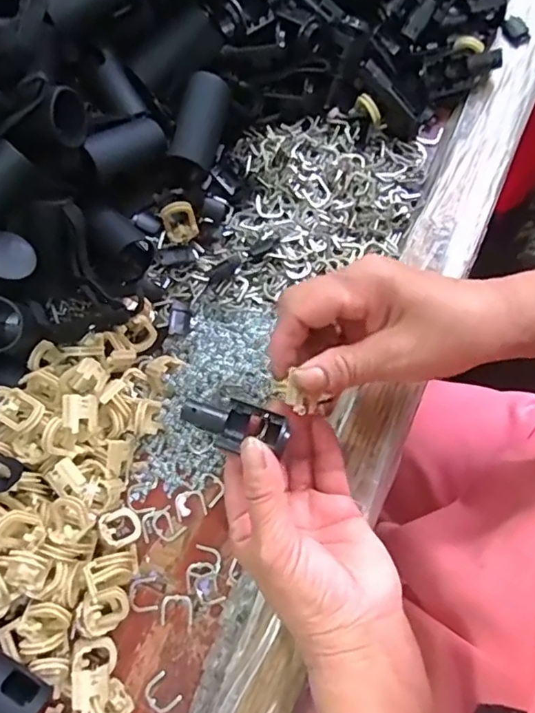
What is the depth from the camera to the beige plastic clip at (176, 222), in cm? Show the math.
Opposite edges: (172, 201), (187, 244)
Real size parallel to the image plane ≈ 3.0 cm
Size in pixels = √((187 - 172)² + (244 - 201)²) = 46 px
Focal length ≈ 540 px
Distance = focal length · real size / size in pixels = 540 · 3.0 / 46 = 35.2 cm
